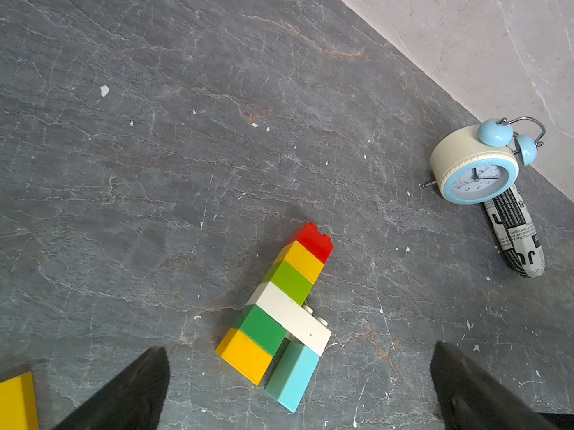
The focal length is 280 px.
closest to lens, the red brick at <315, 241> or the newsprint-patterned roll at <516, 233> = The red brick
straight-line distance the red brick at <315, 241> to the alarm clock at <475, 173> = 0.223 meters
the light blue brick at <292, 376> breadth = 0.028 meters
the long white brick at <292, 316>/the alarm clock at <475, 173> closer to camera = The long white brick
